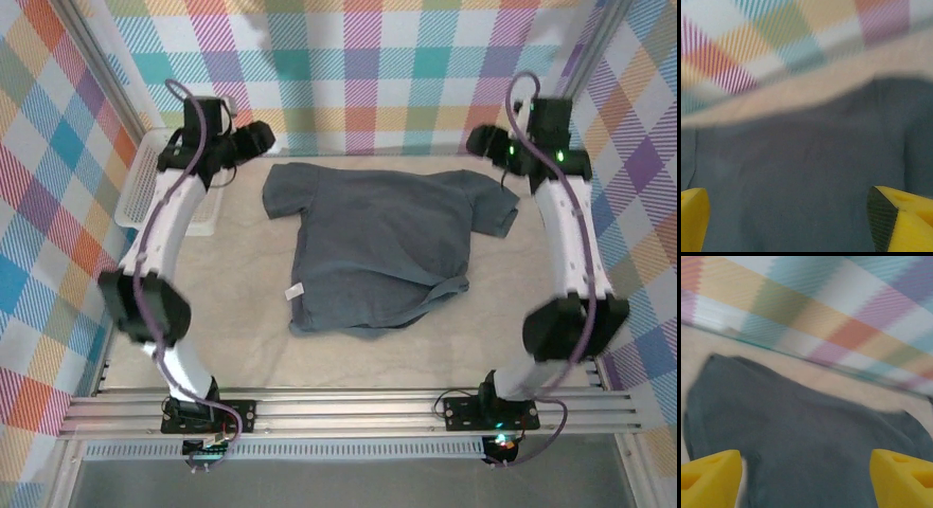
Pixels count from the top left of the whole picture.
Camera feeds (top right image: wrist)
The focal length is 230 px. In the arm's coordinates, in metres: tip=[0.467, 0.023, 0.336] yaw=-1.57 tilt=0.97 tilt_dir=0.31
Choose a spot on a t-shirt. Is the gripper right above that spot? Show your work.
T-shirt: at (799, 170)
Going straight down, the gripper lands at: (871, 215)
Offset right in the picture ≈ -0.119 m
Offset up in the picture ≈ 0.081 m
Picture right, in the arm's axes = (cos(yaw), sin(yaw)) = (cos(-1.57), sin(-1.57)) = (0.001, -1.000)
Picture up, in the arm's axes = (-sin(yaw), cos(yaw)) = (1.000, 0.001)
Move = offset right × picture right + offset up × picture up = -0.119 × (0.001, -1.000) + 0.081 × (1.000, 0.001) = (0.081, 0.119) m
Target = tip + move = (0.467, 0.023) + (0.081, 0.119) = (0.548, 0.142) m
Distance to move = √(0.081² + 0.119²) = 0.144 m
Lined up (within 0.02 m)? 0.144 ≥ 0.02, so no
